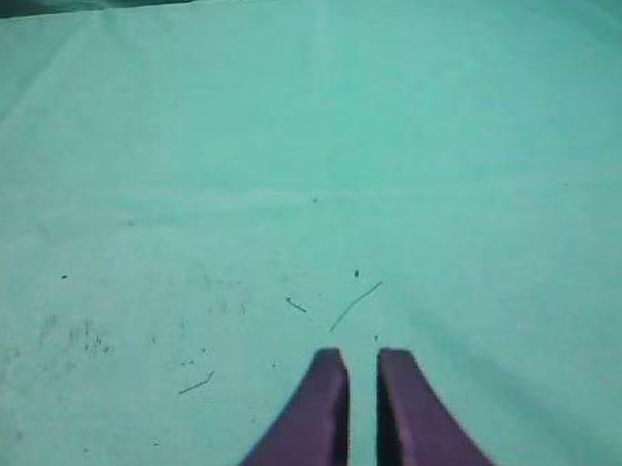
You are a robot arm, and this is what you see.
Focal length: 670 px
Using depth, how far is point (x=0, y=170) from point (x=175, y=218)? about 14.7 cm
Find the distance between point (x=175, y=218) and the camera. about 39.2 cm
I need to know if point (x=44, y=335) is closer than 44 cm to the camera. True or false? true
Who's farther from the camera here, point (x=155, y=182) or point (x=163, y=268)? point (x=155, y=182)
